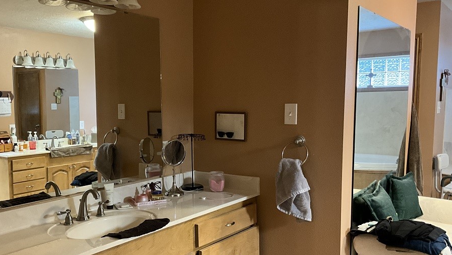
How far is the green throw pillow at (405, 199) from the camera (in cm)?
333.2
